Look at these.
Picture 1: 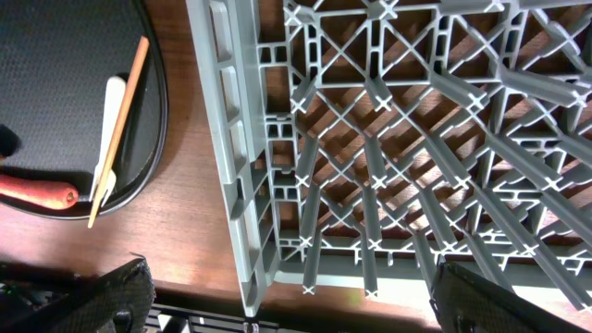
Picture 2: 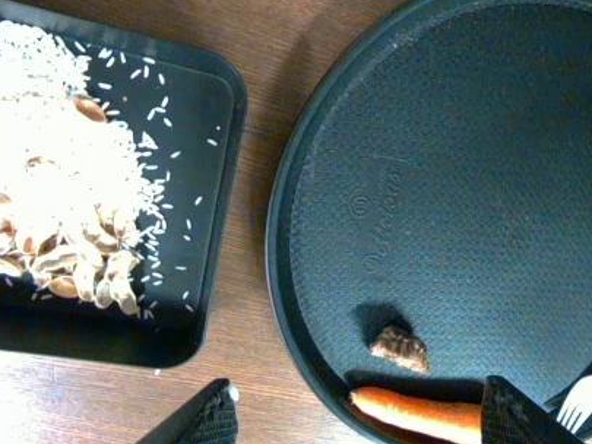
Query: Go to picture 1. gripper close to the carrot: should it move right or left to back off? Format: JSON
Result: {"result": "right"}
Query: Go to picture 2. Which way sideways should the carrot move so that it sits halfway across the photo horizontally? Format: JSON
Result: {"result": "left"}
